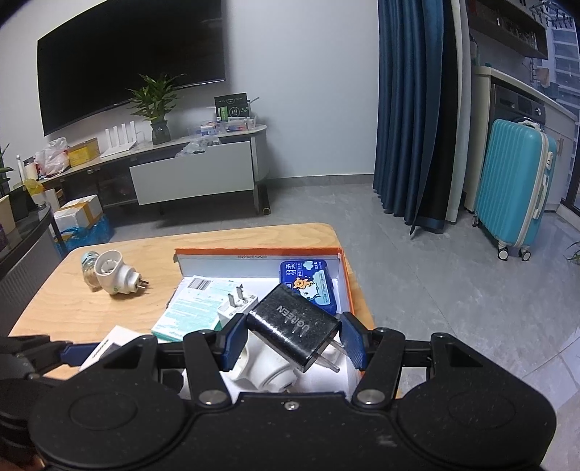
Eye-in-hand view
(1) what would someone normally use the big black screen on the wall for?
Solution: watching shows or videos
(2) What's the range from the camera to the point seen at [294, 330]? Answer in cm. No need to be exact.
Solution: 13 cm
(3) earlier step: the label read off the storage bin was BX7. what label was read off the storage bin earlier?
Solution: the label read off the storage bin was BX7.
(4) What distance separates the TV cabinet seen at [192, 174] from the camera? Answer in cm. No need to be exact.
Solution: 113 cm
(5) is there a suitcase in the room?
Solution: yes, there's a suitcase standing on the right side of the room.
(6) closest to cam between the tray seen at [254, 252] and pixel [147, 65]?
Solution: the tray seen at [254, 252]
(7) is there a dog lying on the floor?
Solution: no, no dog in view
